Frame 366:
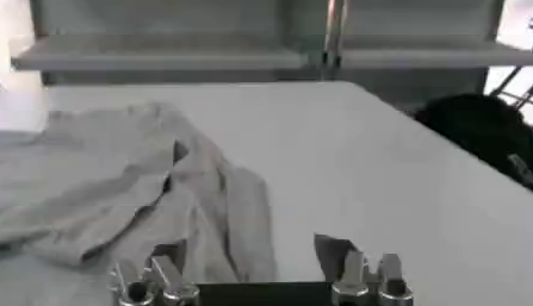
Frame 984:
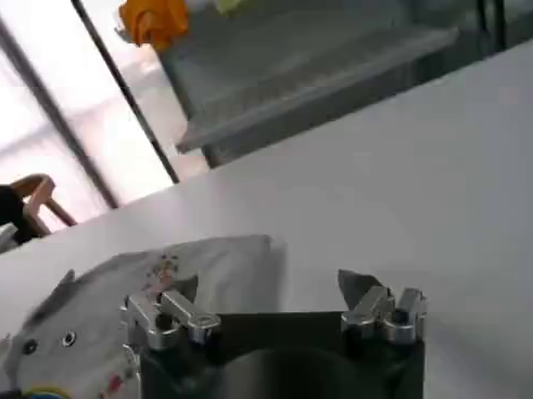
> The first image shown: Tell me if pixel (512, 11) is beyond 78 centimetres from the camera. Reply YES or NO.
YES
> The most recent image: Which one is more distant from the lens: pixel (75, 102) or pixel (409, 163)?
pixel (75, 102)
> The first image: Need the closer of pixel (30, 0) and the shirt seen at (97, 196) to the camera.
the shirt seen at (97, 196)
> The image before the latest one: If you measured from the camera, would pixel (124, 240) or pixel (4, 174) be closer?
pixel (124, 240)
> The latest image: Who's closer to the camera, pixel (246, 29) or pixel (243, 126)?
pixel (243, 126)
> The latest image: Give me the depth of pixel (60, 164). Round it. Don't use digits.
one hundred ninety-one centimetres
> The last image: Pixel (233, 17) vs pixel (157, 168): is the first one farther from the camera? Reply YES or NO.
NO
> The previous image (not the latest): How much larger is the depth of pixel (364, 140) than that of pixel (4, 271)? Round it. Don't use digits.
twenty-six centimetres
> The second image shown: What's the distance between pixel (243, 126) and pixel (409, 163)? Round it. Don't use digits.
seventy-nine centimetres
